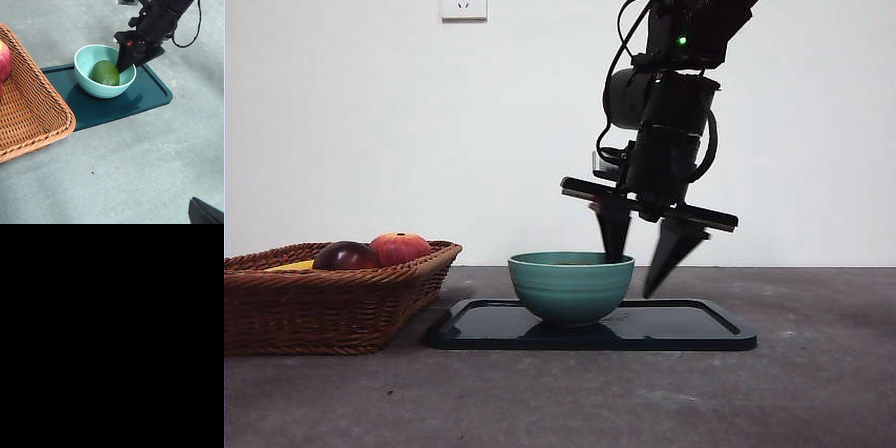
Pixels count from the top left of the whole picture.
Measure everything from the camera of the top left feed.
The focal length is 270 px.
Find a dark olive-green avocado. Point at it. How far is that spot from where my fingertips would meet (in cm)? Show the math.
Where the fingertips would meet: at (92, 206), depth ≈ 12.3 cm
Dark olive-green avocado: at (105, 72), depth ≈ 50.8 cm
Forward = object depth − fingertip depth = 50.8 − 12.3 = 38.5 cm
Right of the fingertips ≈ 2.7 cm
Down from the fingertips ≈ -16.0 cm
Straight-line distance = √(forward² + right² + down²) = √(38.5² + 2.7² + (-16.0)²) = 41.8 cm
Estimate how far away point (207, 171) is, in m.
0.483
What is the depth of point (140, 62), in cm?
52.2
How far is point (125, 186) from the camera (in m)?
0.427
